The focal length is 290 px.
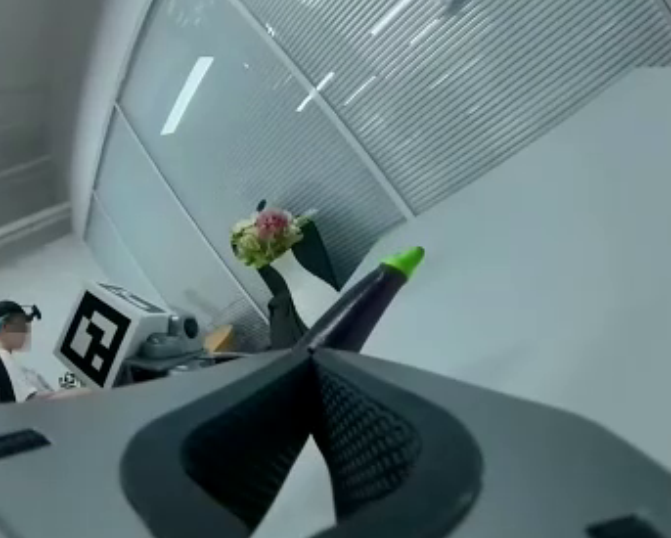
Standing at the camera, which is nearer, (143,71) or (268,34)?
(268,34)

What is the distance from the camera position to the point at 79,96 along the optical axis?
5.625 ft

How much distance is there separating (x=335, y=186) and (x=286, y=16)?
71.5 cm

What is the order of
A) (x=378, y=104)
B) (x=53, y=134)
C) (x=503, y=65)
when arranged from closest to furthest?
(x=503, y=65), (x=378, y=104), (x=53, y=134)

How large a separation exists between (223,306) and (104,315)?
1.937 meters

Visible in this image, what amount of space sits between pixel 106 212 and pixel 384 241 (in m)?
2.657

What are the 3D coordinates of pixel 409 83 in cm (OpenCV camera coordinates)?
(25.4, -60.2, 83.5)

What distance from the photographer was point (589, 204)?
0.353 metres

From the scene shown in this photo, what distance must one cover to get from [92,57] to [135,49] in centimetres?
67.2

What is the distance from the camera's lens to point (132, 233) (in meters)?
2.207

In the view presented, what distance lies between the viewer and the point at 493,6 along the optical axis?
601 millimetres

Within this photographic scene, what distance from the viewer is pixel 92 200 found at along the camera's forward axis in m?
2.361

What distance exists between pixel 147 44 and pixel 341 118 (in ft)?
4.370

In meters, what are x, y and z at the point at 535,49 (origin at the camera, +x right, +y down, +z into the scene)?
(0.603, -0.610, 0.623)

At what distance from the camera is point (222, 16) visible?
3.131 feet

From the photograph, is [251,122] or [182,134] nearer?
[251,122]

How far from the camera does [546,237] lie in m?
0.386

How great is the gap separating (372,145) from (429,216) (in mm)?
332

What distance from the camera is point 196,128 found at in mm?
1339

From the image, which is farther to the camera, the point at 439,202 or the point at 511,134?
the point at 439,202

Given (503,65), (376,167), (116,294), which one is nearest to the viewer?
(116,294)

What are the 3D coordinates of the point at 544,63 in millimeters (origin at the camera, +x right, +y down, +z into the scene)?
(631, -570, 632)

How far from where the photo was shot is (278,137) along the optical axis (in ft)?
3.814
